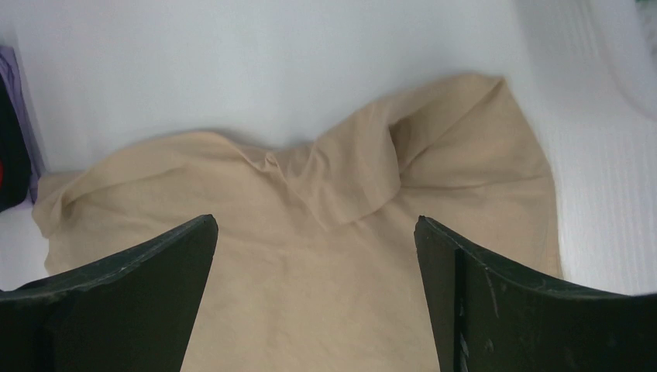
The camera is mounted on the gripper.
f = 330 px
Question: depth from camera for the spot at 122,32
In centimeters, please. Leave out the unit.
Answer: 38.6

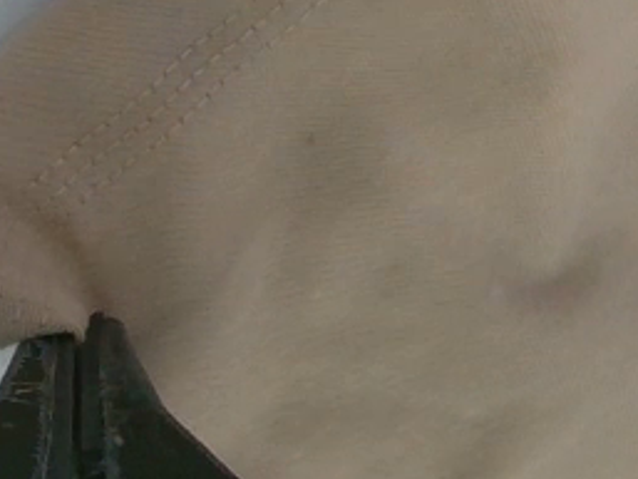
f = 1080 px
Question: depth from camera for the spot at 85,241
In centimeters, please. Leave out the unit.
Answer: 14.5

